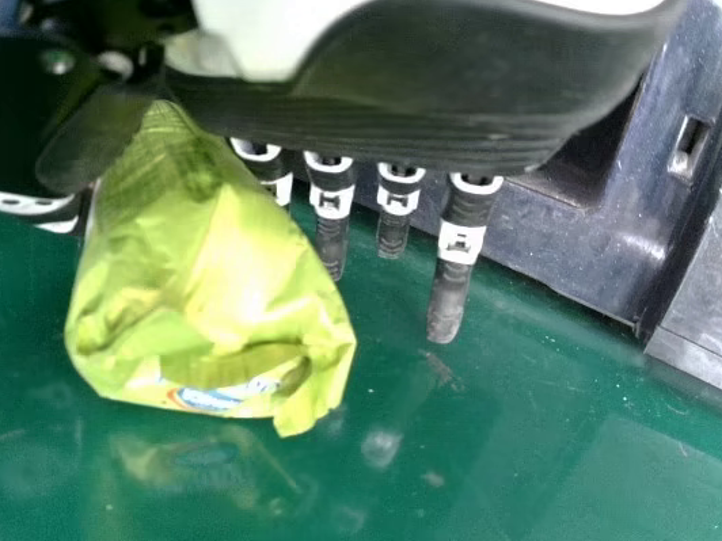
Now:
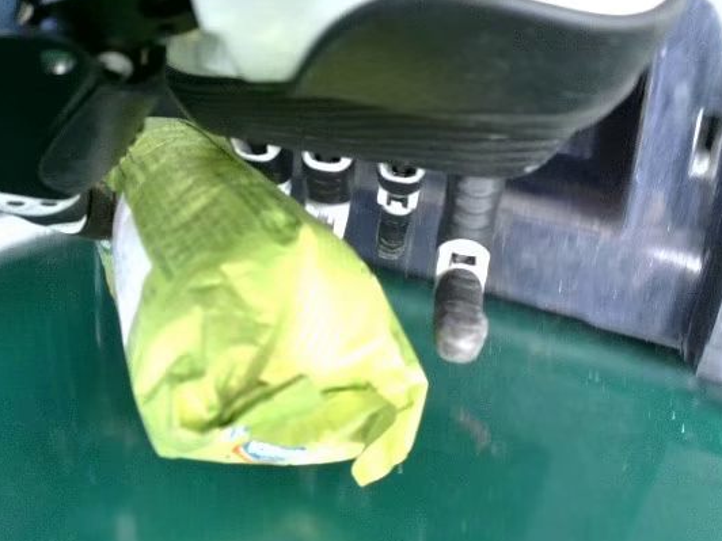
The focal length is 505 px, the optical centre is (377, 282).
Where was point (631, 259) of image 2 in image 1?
[601, 238]
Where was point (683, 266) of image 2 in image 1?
[647, 252]
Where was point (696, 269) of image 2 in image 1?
[659, 257]
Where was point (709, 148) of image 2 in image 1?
[689, 151]
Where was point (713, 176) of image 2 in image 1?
[689, 176]
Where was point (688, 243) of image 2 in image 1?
[656, 232]
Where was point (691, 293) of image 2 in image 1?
[651, 279]
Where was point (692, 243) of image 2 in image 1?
[660, 233]
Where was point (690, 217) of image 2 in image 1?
[661, 209]
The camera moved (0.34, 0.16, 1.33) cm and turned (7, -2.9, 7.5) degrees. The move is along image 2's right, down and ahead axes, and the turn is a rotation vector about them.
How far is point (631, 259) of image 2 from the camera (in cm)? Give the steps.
Match in image 1: (601, 238)
Lens distortion: too large to triangulate
Depth ≈ 17.6 cm
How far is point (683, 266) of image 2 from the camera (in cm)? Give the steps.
Match in image 1: (647, 252)
Lens distortion: too large to triangulate
Depth ≈ 16.8 cm
